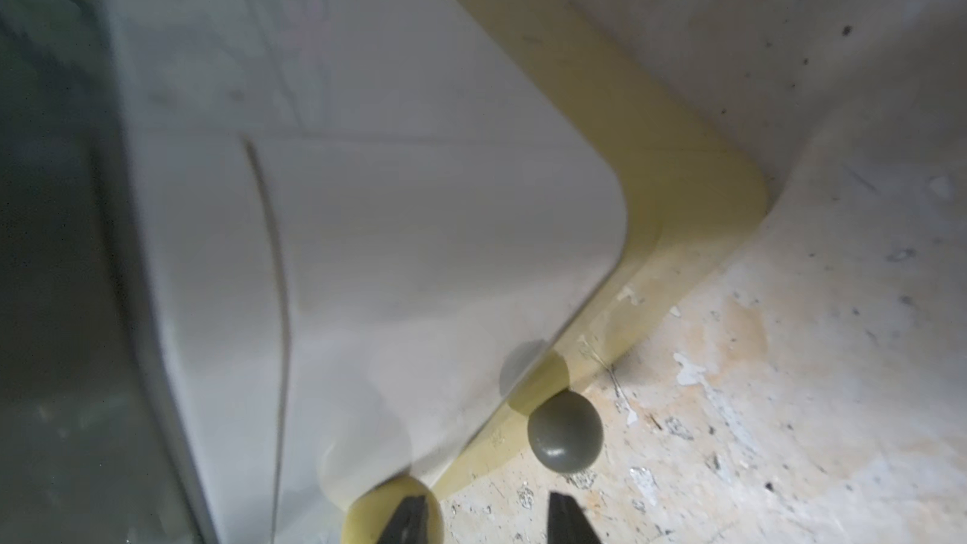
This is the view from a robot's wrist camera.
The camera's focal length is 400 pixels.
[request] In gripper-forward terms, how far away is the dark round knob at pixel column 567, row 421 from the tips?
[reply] 4.9cm
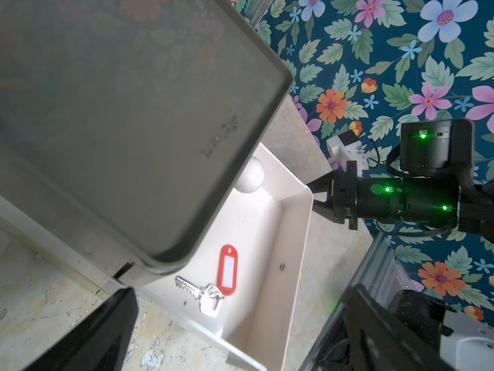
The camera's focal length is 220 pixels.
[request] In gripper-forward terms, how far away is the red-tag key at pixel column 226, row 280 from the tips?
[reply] 10.2cm
